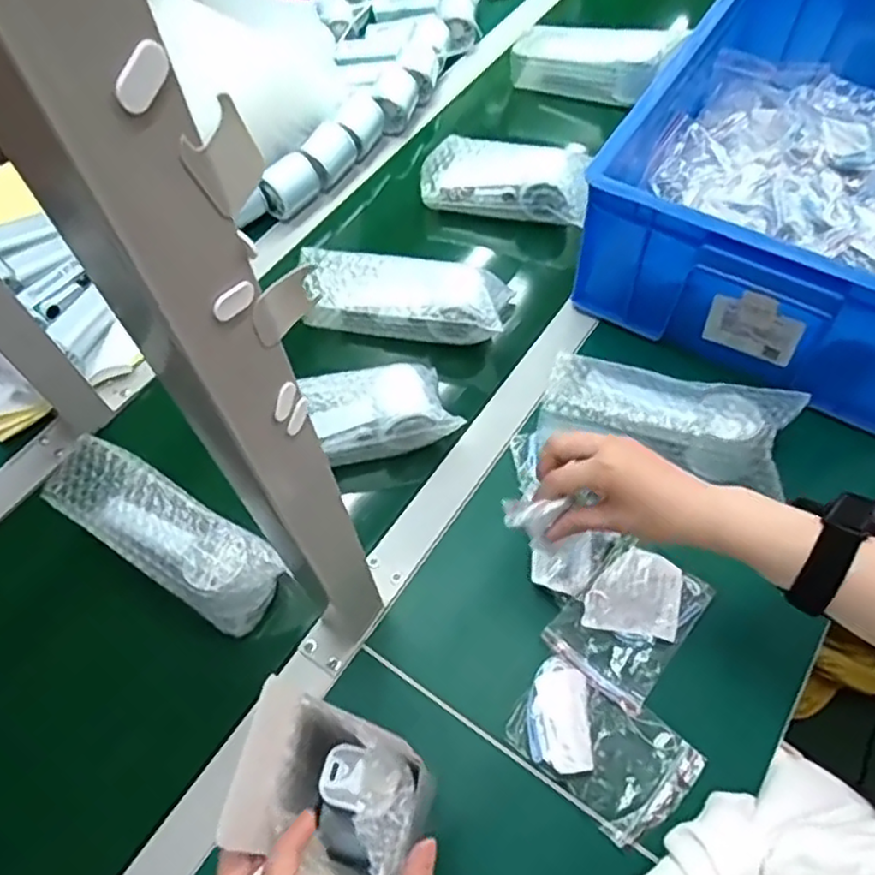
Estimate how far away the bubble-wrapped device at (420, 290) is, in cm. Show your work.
Edges: (304, 282), (508, 304)
Physical size ≈ 21.1 cm
Apparent size = √((508 - 304)² + (304 - 282)²) = 205 px
Focal length ≈ 680 px
Distance from the camera = focal length × physical size / apparent size = 680 × 21.1 / 205 = 70.0 cm
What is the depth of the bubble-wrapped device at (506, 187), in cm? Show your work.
Edges: (420, 168), (588, 187)
Physical size ≈ 19.5 cm
Apparent size = √((588 - 420)² + (187 - 168)²) = 169 px
Distance from the camera = focal length × physical size / apparent size = 680 × 19.5 / 169 = 78.5 cm
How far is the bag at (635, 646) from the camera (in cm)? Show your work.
Edges: (668, 560), (588, 680)
Physical size ≈ 11.5 cm
Apparent size = √((668 - 588)² + (680 - 560)²) = 144 px
Distance from the camera = focal length × physical size / apparent size = 680 × 11.5 / 144 = 54.3 cm
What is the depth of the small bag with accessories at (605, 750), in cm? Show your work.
Edges: (528, 690), (673, 812)
Physical size ≈ 14.0 cm
Apparent size = √((673 - 528)² + (812 - 690)²) = 189 px
Distance from the camera = focal length × physical size / apparent size = 680 × 14.0 / 189 = 50.4 cm
